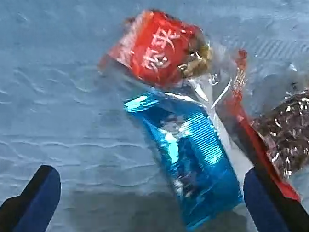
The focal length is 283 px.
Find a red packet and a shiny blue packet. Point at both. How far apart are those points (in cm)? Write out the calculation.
Red packet: pixel (157, 52), depth ~ 13.6 cm
Shiny blue packet: pixel (187, 159), depth ~ 13.4 cm
Difference in the image plane ~ 5.4 cm
Depth difference = 13.6 - 13.4 = 0.2 cm
Total distance = sqrt(difference in the image plane**2 + depth difference**2) = sqrt(5.4**2 + 0.2**2) = 5.4 cm
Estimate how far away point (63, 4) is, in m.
0.183
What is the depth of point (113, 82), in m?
0.166
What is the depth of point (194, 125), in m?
0.136
